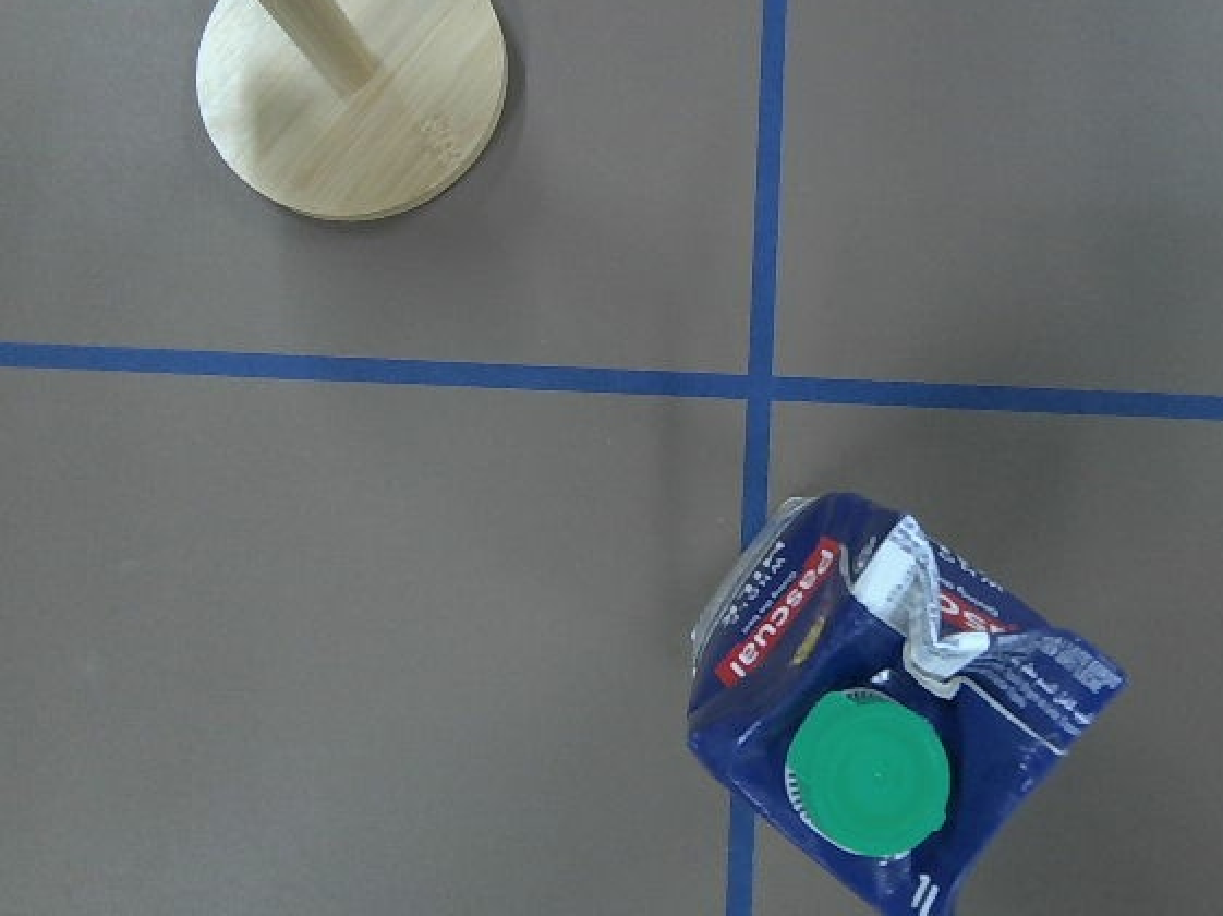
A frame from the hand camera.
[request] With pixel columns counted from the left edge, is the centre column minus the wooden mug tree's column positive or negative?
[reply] positive
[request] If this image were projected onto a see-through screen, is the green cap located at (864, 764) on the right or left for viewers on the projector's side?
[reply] right
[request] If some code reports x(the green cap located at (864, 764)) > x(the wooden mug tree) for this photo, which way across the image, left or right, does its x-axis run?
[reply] right
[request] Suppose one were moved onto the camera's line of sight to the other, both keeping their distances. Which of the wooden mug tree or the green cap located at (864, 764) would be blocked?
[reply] the wooden mug tree
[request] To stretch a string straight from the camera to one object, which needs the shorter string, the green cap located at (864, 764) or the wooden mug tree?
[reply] the green cap
